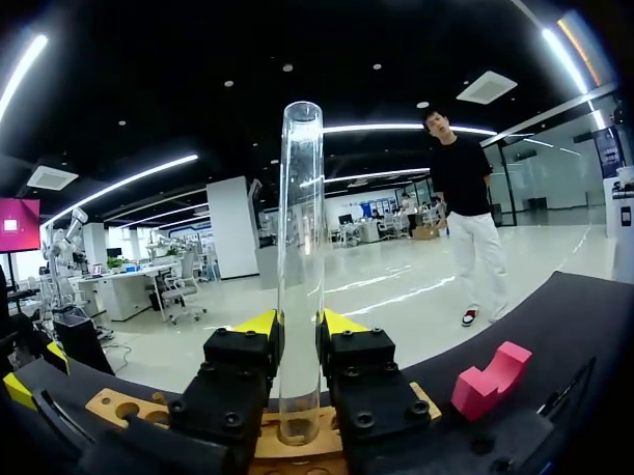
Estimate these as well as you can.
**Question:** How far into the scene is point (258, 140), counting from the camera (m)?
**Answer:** 3.585 m.

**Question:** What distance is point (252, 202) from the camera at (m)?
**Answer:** 5.047 m.

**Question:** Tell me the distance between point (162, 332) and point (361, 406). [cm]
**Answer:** 291.5 cm.

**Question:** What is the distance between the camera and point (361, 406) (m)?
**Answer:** 0.054 m.

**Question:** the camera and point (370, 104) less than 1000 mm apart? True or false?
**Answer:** False.

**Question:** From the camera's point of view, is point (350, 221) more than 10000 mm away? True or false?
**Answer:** False.

